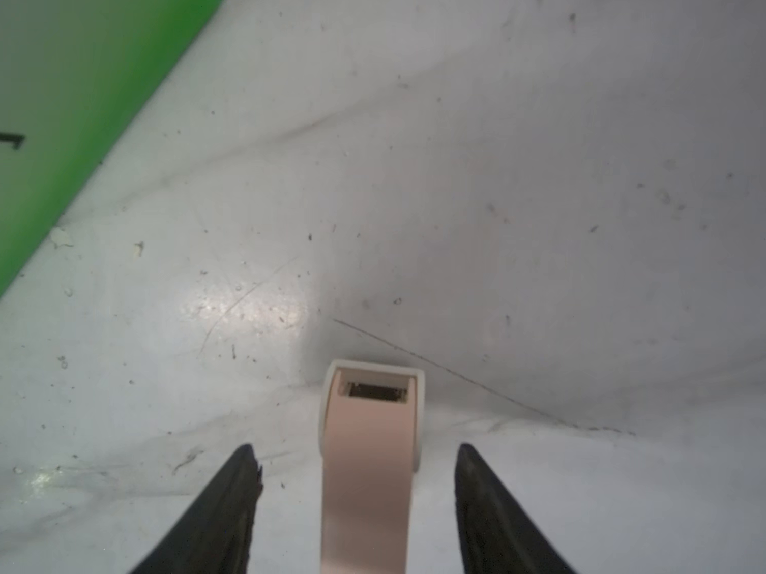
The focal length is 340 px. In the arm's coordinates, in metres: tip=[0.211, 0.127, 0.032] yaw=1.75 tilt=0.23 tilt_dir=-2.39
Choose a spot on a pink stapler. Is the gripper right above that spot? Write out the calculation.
Pink stapler: at (364, 466)
Going straight down, the gripper lands at: (357, 463)
Gap right in the image ≈ 0.003 m
Gap up in the image ≈ 0.005 m
Image right, in the arm's axes = (cos(yaw), sin(yaw)) = (cos(1.75), sin(1.75)) = (-0.178, 0.984)
Image up, in the arm's axes = (-sin(yaw), cos(yaw)) = (-0.984, -0.178)
Move = gap right * image right + gap up * image up = 0.003 * (-0.178, 0.984) + 0.005 * (-0.984, -0.178) = (-0.005, 0.002) m
Goal = tip + move = (0.211, 0.127) + (-0.005, 0.002) = (0.206, 0.129) m
Distance to move = sqrt((-0.005)^2 + 0.002^2) = 0.005 m
Lined up (within 0.02 m)? 0.005 < 0.02, so yes
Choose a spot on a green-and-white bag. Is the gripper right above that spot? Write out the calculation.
Green-and-white bag: at (39, 96)
Going straight down, the gripper lands at: (357, 463)
Gap right in the image ≈ -0.067 m
Gap up in the image ≈ 0.087 m
Image right, in the arm's axes = (cos(yaw), sin(yaw)) = (cos(1.75), sin(1.75)) = (-0.178, 0.984)
Image up, in the arm's axes = (-sin(yaw), cos(yaw)) = (-0.984, -0.178)
Move = gap right * image right + gap up * image up = -0.067 * (-0.178, 0.984) + 0.087 * (-0.984, -0.178) = (-0.074, -0.081) m
Goal = tip + move = (0.211, 0.127) + (-0.074, -0.081) = (0.137, 0.046) m
Distance to move = sqrt((-0.074)^2 + (-0.081)^2) = 0.110 m
Lined up (within 0.02 m)? 0.110 >= 0.02, so no
